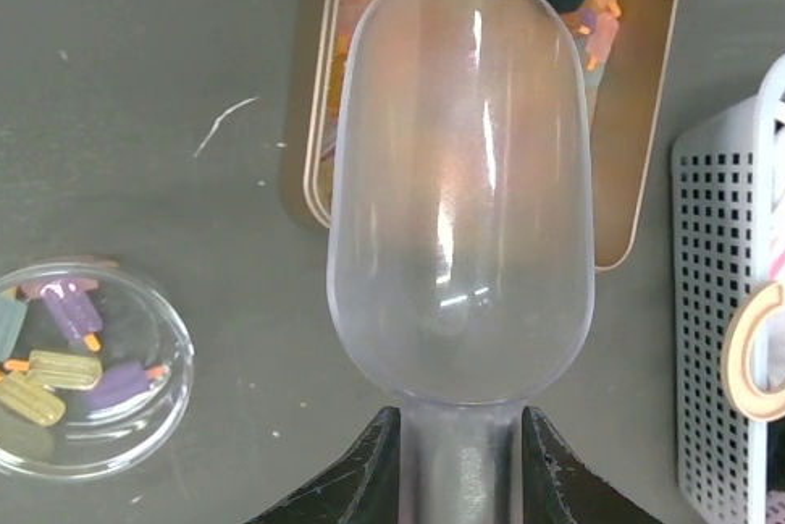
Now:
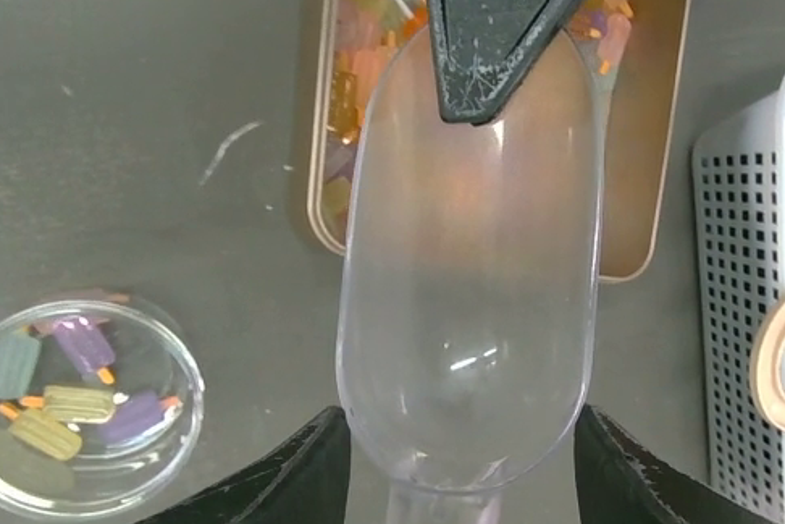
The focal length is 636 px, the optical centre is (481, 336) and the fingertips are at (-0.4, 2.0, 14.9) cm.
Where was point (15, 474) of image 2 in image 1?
out of view
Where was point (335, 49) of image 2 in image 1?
[335, 29]
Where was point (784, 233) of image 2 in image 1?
[757, 231]
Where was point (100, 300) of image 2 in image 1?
[91, 264]
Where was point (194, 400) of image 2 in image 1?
[183, 370]
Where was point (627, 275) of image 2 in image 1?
[608, 265]
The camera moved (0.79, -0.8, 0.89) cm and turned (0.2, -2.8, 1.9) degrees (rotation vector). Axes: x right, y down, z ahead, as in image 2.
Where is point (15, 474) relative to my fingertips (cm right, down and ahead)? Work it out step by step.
In image 1: out of view, so can't triangulate
Depth ≈ 27.7 cm
Right of the camera ≈ -20.6 cm
Down from the camera ≈ 6.1 cm
From the fingertips = (right, down, depth) − fingertips = (-20.6, 6.1, 27.7) − (-0.4, 2.0, 14.9) = (-20.2, 4.1, 12.8) cm
Between the fingers? no
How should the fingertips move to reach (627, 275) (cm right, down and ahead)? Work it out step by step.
In image 1: (608, 265)
Lens distortion: small
Without the rotation = (608, 265) rotated by (-0.2, 2.8, -1.9) degrees = (638, 262)
Disparity in y = 262 − 275 = -13 px
Pixels from centre = 262 − 336 = -74 px
Depth = (focal length × move down − pixels from centre × move ahead) ÷ disparity = (636 × (-0.8) − (-74) × 0.89) ÷ (-13) = (-508.8 − (-65.86)) ÷ (-13) = -442.94 ÷ (-13) = 34.1 cm
Right of the camera = (x − centre x) × depth ÷ focal length = (627 − 481) × 34.1 ÷ 636 = 7.8 cm
Down from the camera = (y − centre y) × depth ÷ focal length = (275 − 336) × 34.1 ÷ 636 = -3.3 cm
From the fingertips = (right, down, depth) − fingertips = (7.8, -3.3, 34.1) − (-0.4, 2.0, 14.9) = (8.2, -5.3, 19.2) cm
Between the fingers? no
